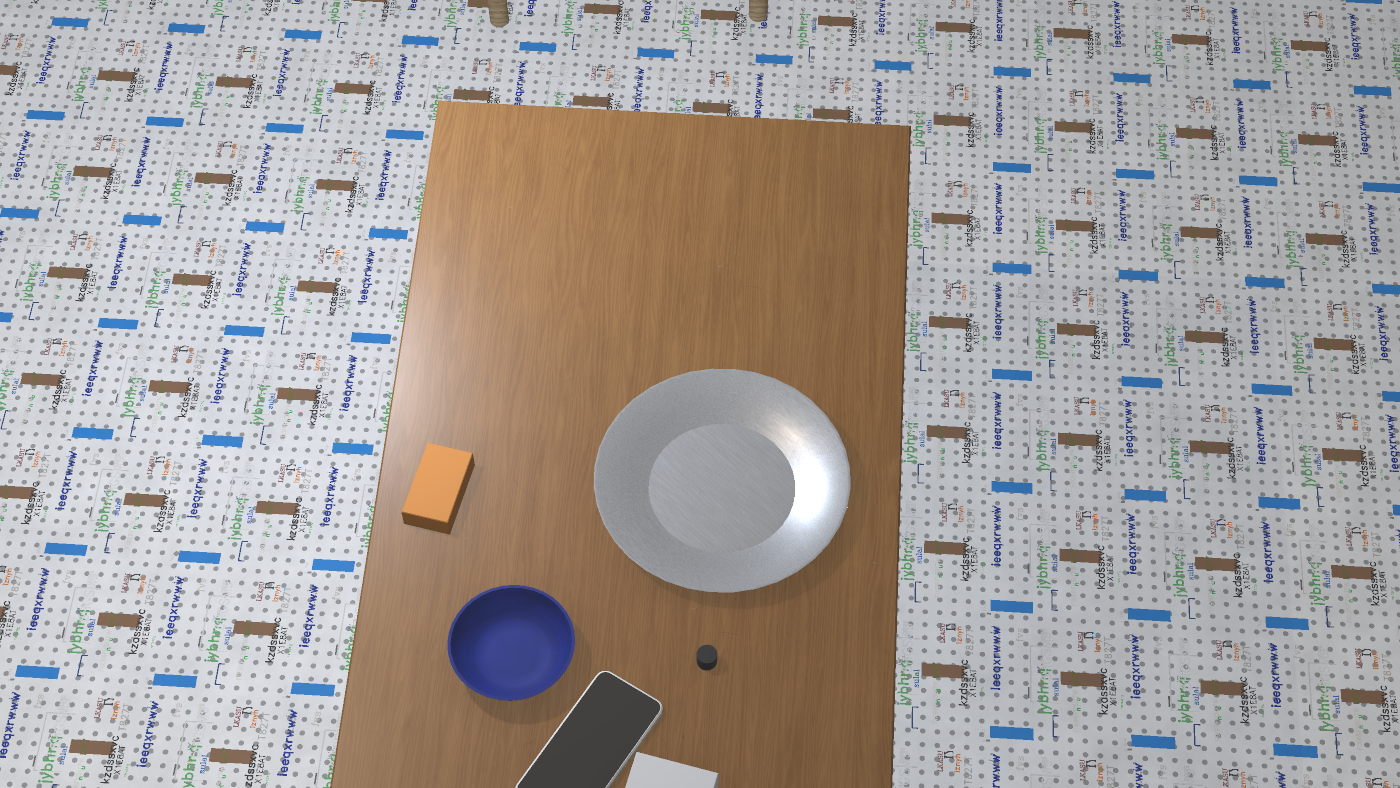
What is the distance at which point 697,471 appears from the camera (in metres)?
2.38

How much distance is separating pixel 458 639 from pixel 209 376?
1.07 metres

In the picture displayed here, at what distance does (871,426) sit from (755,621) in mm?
247

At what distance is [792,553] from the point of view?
232.2 centimetres

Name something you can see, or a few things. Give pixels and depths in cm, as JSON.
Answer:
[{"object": "block", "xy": [438, 488], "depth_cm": 234.9}, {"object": "cap", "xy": [706, 657], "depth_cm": 226.5}]

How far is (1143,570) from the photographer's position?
306.1cm

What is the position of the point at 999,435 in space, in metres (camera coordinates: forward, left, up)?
(3.165, -0.394, -0.055)

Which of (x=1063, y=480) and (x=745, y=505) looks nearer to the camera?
(x=745, y=505)

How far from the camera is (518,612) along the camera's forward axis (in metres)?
2.30

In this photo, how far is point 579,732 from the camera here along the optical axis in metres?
2.23

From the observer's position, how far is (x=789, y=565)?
7.580 ft

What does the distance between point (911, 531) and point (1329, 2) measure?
1.10 metres

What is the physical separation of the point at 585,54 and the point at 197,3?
58.3 cm

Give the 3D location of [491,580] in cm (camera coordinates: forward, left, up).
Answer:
(232.5, 20.1, -18.0)

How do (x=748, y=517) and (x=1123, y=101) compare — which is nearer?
(x=748, y=517)

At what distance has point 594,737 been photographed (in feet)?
7.32

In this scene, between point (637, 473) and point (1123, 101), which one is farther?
point (1123, 101)

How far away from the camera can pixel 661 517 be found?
7.730 feet
